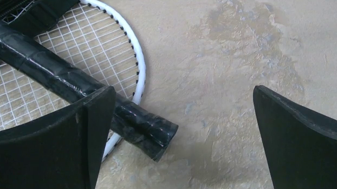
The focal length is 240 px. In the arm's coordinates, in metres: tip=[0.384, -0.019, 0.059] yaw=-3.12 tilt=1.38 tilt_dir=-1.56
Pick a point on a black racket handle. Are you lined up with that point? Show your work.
Black racket handle: at (33, 59)
Going straight down, the gripper lands at: (180, 114)
Error right in the picture ≈ -0.106 m
Error up in the picture ≈ 0.025 m
Picture right, in the arm's axes = (cos(yaw), sin(yaw)) = (cos(-3.12), sin(-3.12)) = (-1.000, -0.022)
Picture up, in the arm's axes = (-sin(yaw), cos(yaw)) = (0.022, -1.000)
Move = error right × picture right + error up × picture up = -0.106 × (-1.000, -0.022) + 0.025 × (0.022, -1.000) = (0.107, -0.023) m
Target = tip + move = (0.384, -0.019) + (0.107, -0.023) = (0.491, -0.042) m
Distance to move = √(0.107² + (-0.023)²) = 0.109 m
Lined up (within 0.02 m)? 0.109 ≥ 0.02, so no
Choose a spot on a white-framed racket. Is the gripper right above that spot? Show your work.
White-framed racket: at (140, 62)
Going straight down, the gripper lands at: (180, 114)
Error right in the picture ≈ -0.037 m
Error up in the picture ≈ 0.044 m
Picture right, in the arm's axes = (cos(yaw), sin(yaw)) = (cos(-3.12), sin(-3.12)) = (-1.000, -0.022)
Picture up, in the arm's axes = (-sin(yaw), cos(yaw)) = (0.022, -1.000)
Move = error right × picture right + error up × picture up = -0.037 × (-1.000, -0.022) + 0.044 × (0.022, -1.000) = (0.038, -0.043) m
Target = tip + move = (0.384, -0.019) + (0.038, -0.043) = (0.422, -0.062) m
Distance to move = √(0.038² + (-0.043)²) = 0.057 m
Lined up (within 0.02 m)? 0.057 ≥ 0.02, so no
